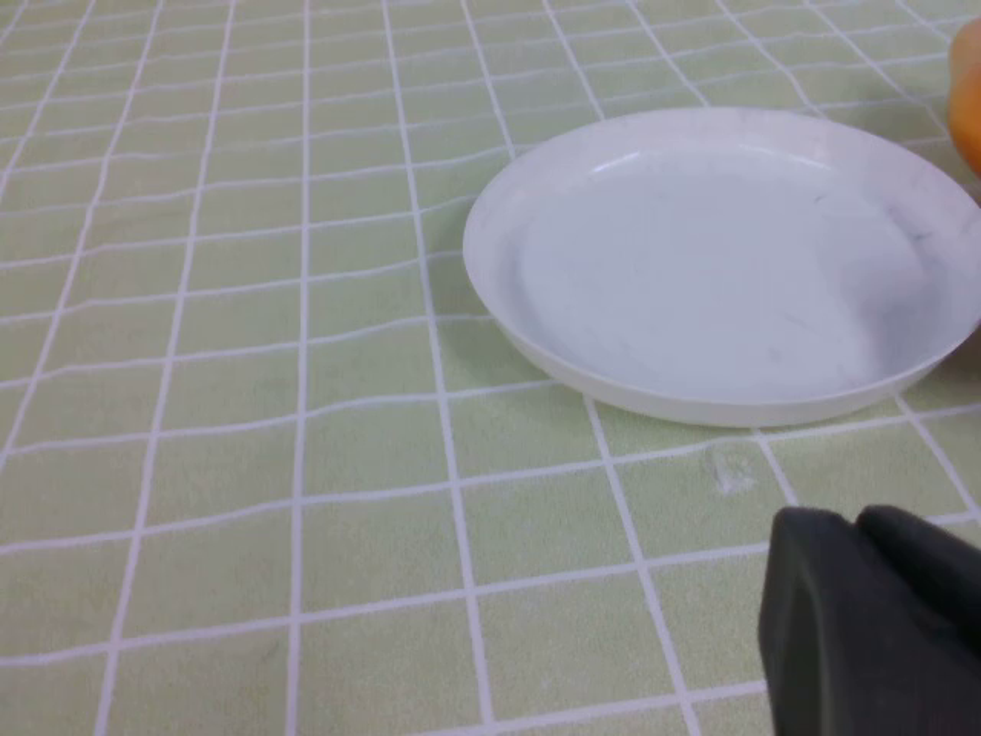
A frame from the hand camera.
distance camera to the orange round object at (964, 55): 38.7 centimetres
